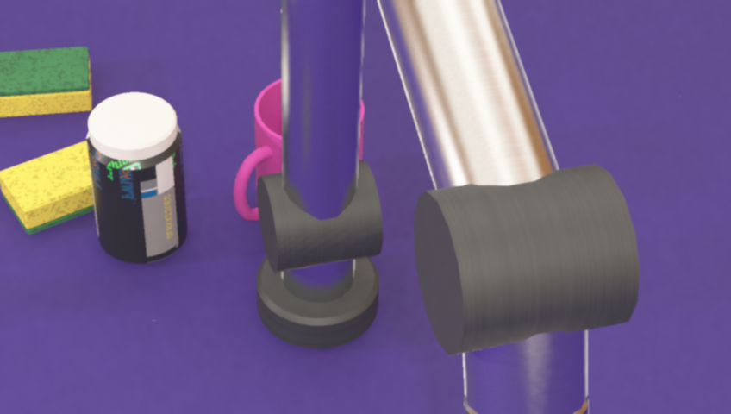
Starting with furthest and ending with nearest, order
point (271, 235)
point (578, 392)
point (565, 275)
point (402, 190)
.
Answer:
1. point (402, 190)
2. point (271, 235)
3. point (578, 392)
4. point (565, 275)

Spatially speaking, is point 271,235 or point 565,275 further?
point 271,235

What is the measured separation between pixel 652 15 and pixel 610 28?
51 millimetres

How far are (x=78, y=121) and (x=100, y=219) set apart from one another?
0.181 metres

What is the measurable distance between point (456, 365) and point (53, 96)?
1.504ft

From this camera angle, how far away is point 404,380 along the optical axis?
3.851 feet

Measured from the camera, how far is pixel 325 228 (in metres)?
1.123

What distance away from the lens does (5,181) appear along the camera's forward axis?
128.1 centimetres

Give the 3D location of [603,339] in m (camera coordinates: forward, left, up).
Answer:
(1.212, -0.190, -0.105)

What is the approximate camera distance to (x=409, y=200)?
132.2 centimetres

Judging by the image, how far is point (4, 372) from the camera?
3.828ft

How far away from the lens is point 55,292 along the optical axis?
4.031ft

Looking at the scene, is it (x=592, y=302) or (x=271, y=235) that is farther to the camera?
(x=271, y=235)

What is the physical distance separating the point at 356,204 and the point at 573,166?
1.006 ft

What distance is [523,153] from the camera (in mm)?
681

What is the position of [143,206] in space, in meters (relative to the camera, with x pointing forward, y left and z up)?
(1.205, 0.176, 0.000)

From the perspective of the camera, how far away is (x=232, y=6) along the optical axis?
1520 millimetres

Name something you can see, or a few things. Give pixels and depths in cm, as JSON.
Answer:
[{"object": "jar", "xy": [137, 178], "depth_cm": 118.3}]
